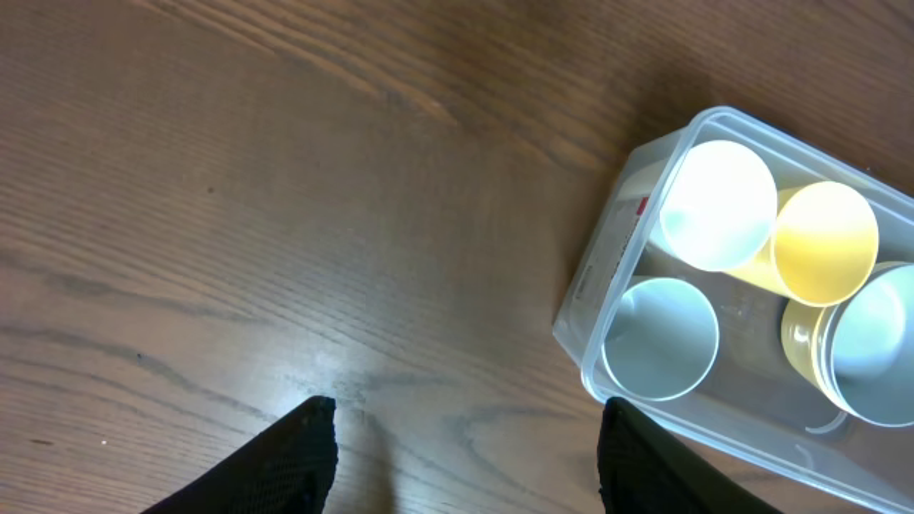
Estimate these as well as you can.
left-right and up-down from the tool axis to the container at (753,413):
Right by 253 mm / down by 222 mm.
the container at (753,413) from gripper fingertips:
405 mm.
